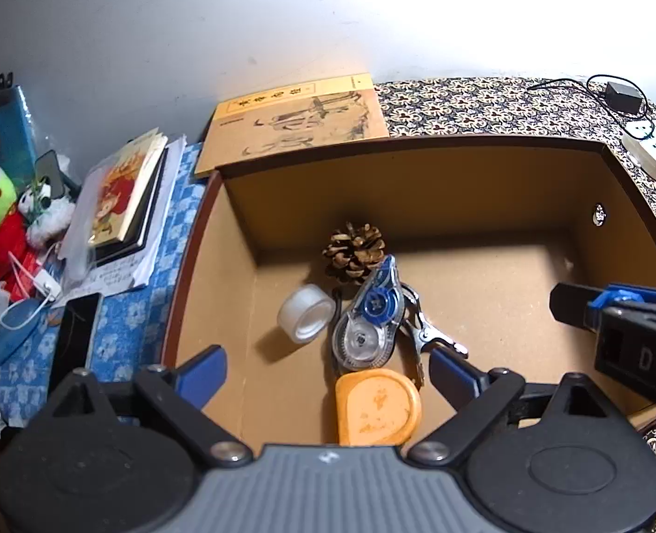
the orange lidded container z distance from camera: 0.211 m
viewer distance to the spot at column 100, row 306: 0.345 m
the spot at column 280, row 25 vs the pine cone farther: the spot at column 280, row 25
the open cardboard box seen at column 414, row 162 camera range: 0.239 m
